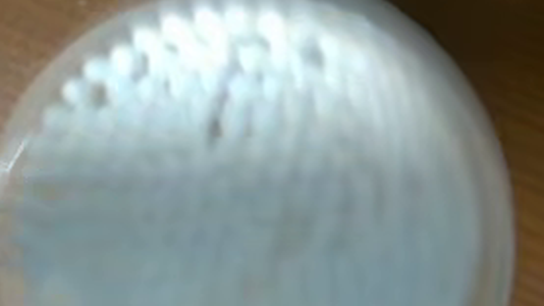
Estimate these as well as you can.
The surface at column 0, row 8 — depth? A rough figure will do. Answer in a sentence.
The depth of the surface at column 0, row 8 is 0.17m.
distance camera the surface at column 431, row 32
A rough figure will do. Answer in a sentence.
The surface at column 431, row 32 appears at a camera distance of 0.18m.
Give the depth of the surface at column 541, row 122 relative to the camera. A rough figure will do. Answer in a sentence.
Judging by eye, the surface at column 541, row 122 is 0.18m from the camera.
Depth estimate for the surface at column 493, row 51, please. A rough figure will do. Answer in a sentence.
The distance from the camera to the surface at column 493, row 51 is 0.18m.
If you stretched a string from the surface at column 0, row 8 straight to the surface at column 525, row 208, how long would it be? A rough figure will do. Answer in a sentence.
Measured point to point, the surface at column 0, row 8 and the surface at column 525, row 208 are 0.16m apart.
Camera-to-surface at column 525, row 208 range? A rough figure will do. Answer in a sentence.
Measured from the camera, the surface at column 525, row 208 is 0.18m away.
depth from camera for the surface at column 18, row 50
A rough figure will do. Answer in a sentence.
The distance from the camera to the surface at column 18, row 50 is 0.17m.
